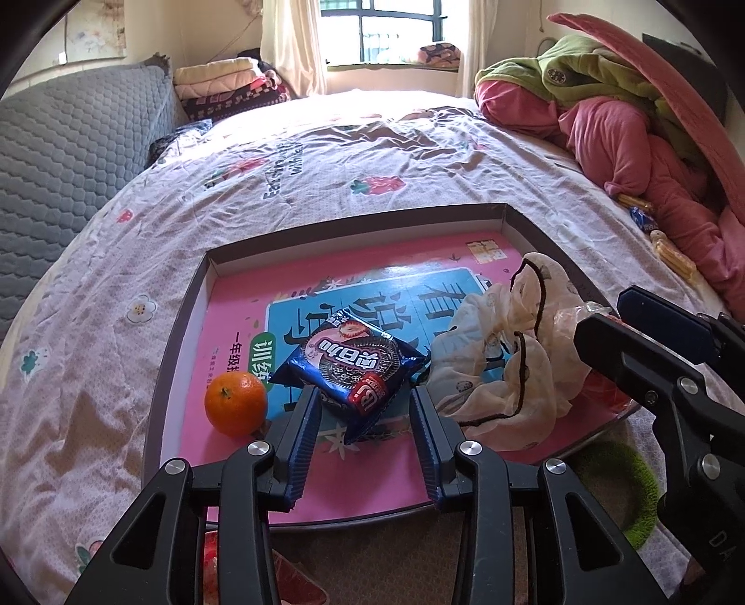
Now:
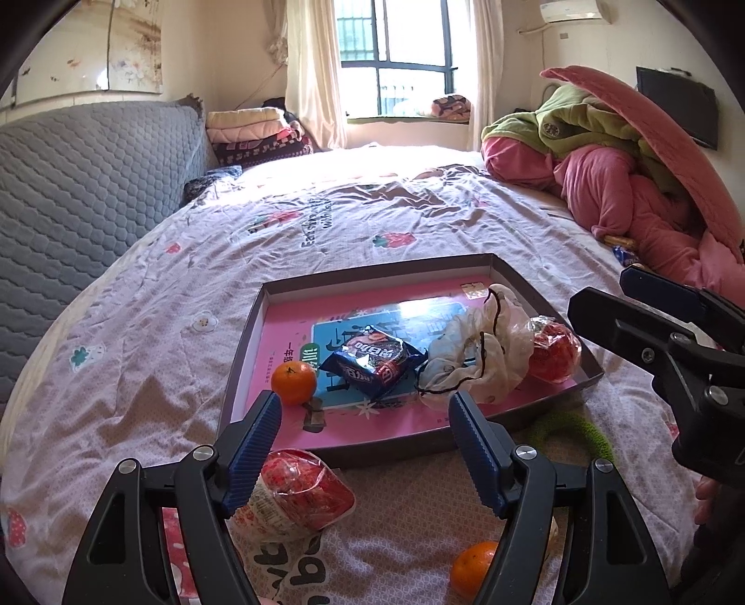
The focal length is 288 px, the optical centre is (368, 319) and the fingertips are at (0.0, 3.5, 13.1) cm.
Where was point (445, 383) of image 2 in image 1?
[461, 414]
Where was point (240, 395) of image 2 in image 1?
[172, 416]
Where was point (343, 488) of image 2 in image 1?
[310, 588]
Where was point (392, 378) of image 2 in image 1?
[377, 402]
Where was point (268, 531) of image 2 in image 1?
out of view
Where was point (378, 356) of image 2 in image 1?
[355, 366]
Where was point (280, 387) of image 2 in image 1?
[214, 416]
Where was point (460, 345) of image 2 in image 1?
[480, 343]
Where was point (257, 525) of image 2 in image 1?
out of view
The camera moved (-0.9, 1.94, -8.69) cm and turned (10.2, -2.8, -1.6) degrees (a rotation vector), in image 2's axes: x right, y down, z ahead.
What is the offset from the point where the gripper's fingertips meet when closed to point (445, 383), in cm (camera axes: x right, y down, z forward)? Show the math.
Match in image 1: (461, 414)
Lens distortion: small
Corrected for the turn = (461, 414) rotated by (-10.2, 2.8, 1.6) degrees = (481, 481)
Disparity in y = 481 - 383 = 98 px
Pixels from centre = 481 - 319 = 162 px
Depth = (focal length * move down - pixels from centre * move ahead) / disparity = (288 * 1.94 - 162 * (-8.69)) / 98 = (558.72 - (-1407.78)) / 98 = 1966.5 / 98 = 20.1 cm
Right of the camera ≈ 5.7 cm
Down from the camera ≈ 4.7 cm
From the fingertips = (right, down, depth) - fingertips = (5.7, 4.7, 20.1) - (0.0, 3.5, 13.1) = (5.7, 1.2, 7.0) cm
Would the fingertips close on that exact spot? no
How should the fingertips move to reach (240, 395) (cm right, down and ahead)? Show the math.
Match in image 1: (172, 416)
Lens distortion: too large to triangulate
Depth by eye ≈ 22.0 cm
Right of the camera ≈ -10.8 cm
Down from the camera ≈ 6.4 cm
From the fingertips = (right, down, depth) - fingertips = (-10.8, 6.4, 22.0) - (0.0, 3.5, 13.1) = (-10.8, 2.9, 8.9) cm
Would the fingertips close on that exact spot? no
